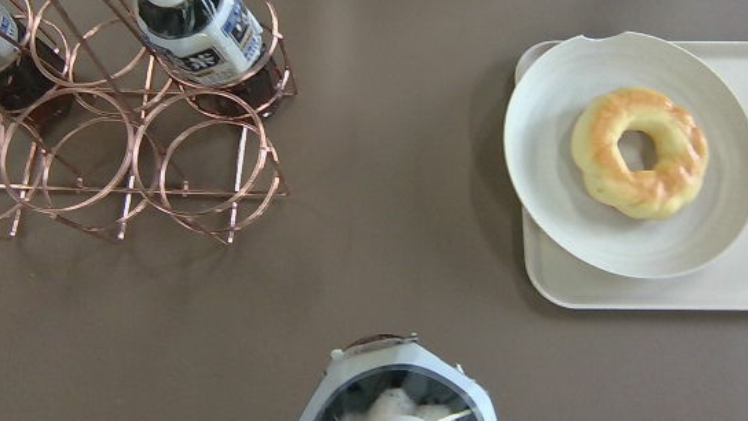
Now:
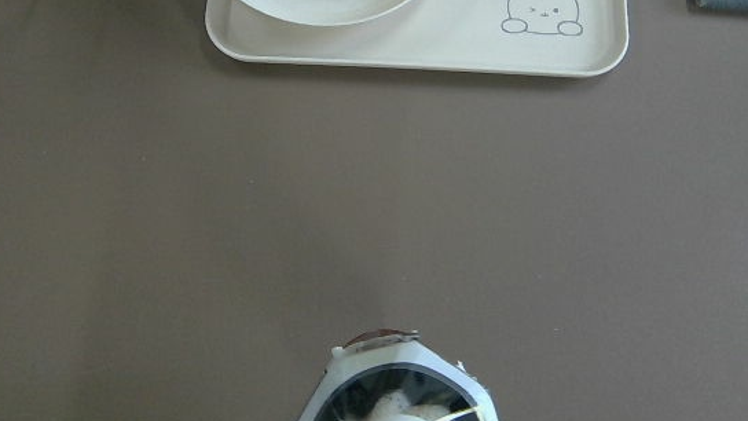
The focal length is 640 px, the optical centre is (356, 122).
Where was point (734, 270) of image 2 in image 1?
out of view
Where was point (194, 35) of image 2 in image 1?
[510, 279]
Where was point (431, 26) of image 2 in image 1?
[739, 262]
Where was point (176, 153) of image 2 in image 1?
[514, 406]
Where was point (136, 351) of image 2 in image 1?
out of view
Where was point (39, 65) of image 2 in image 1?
[363, 314]
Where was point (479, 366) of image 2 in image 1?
out of view
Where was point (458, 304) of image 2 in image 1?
out of view
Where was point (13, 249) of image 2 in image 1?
out of view
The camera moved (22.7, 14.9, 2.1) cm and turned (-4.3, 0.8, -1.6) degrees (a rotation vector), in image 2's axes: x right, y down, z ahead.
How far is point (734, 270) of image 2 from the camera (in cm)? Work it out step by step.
In image 1: out of view, so can't triangulate
Depth ≈ 42.7 cm
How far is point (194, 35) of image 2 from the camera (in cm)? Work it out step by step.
In image 1: (510, 279)
Lens distortion: small
Corrected for the turn = (510, 279) rotated by (4.3, -0.8, 1.6) degrees = (495, 233)
Shift in x = 495 − 194 = 301 px
Pixels from centre = 495 − 356 = 139 px
Depth = (focal length × move right − pixels from centre × move ahead) ÷ shift = (640 × 22.7 − 139 × 2.1) ÷ 301 = (14528 − 291.9) ÷ 301 = 14236.1 ÷ 301 = 47.3 cm
